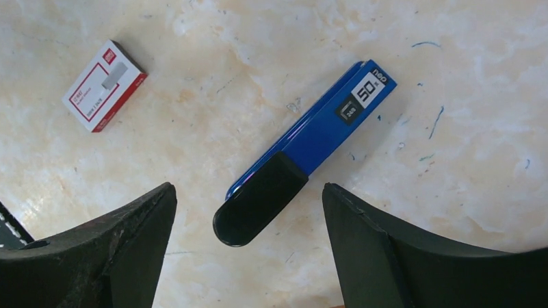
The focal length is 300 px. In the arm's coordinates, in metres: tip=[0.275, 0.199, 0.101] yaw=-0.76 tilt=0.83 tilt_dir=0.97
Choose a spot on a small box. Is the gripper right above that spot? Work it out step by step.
Small box: pixel (111, 77)
Spot straight below the gripper: (257, 181)
Gap right in the image ≈ -0.126 m
Gap up in the image ≈ 0.072 m
Image right, in the arm's axes = (cos(yaw), sin(yaw)) = (cos(-0.76), sin(-0.76)) = (0.725, -0.689)
Image up, in the arm's axes = (-sin(yaw), cos(yaw)) = (0.689, 0.725)
Move = gap right × image right + gap up × image up = -0.126 × (0.725, -0.689) + 0.072 × (0.689, 0.725) = (-0.042, 0.139) m
Target = tip + move = (0.275, 0.199) + (-0.042, 0.139) = (0.233, 0.338) m
Distance to move = √((-0.042)² + 0.139²) = 0.145 m
Lined up (within 0.02 m)? 0.145 ≥ 0.02, so no
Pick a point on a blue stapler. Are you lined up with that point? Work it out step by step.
Blue stapler: pixel (263, 191)
Spot straight below the gripper: (257, 181)
Gap right in the image ≈ 0.003 m
Gap up in the image ≈ -0.006 m
Image right, in the arm's axes = (cos(yaw), sin(yaw)) = (cos(-0.76), sin(-0.76)) = (0.725, -0.689)
Image up, in the arm's axes = (-sin(yaw), cos(yaw)) = (0.689, 0.725)
Move = gap right × image right + gap up × image up = 0.003 × (0.725, -0.689) + (-0.006) × (0.689, 0.725) = (-0.002, -0.006) m
Target = tip + move = (0.275, 0.199) + (-0.002, -0.006) = (0.273, 0.193) m
Distance to move = √((-0.002)² + (-0.006)²) = 0.006 m
Lined up (within 0.02 m)? 0.006 < 0.02, so yes
